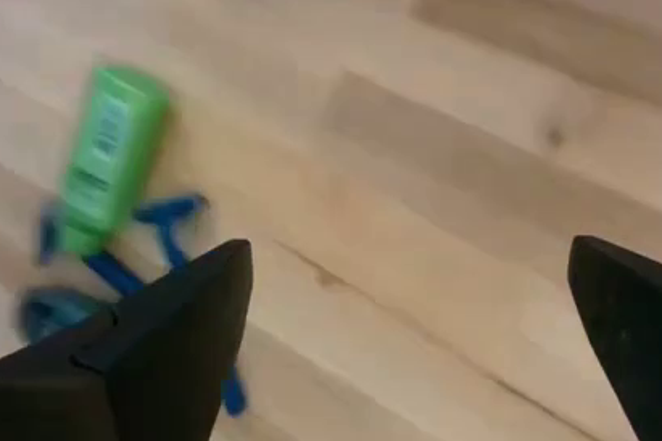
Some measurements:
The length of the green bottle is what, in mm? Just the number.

100

